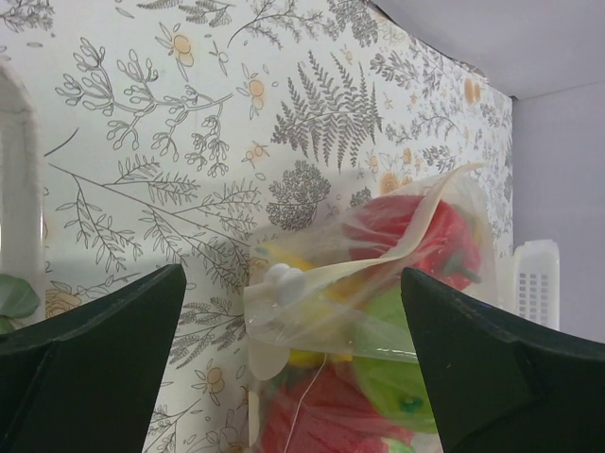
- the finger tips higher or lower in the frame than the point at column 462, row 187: lower
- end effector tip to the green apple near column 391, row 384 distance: 82mm
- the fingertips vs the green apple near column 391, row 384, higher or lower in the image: higher
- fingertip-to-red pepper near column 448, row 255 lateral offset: 99mm right
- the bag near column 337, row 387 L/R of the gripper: right
